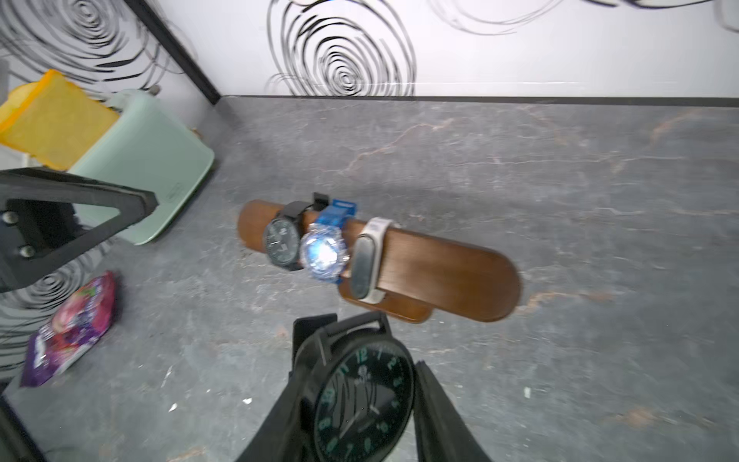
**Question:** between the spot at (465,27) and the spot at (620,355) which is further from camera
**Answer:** spot at (465,27)

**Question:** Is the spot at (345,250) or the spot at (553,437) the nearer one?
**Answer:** spot at (345,250)

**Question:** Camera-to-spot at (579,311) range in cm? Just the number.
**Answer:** 27.2

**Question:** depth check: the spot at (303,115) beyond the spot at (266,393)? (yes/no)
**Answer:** Yes.

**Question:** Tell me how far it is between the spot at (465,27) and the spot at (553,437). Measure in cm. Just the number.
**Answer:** 49.2

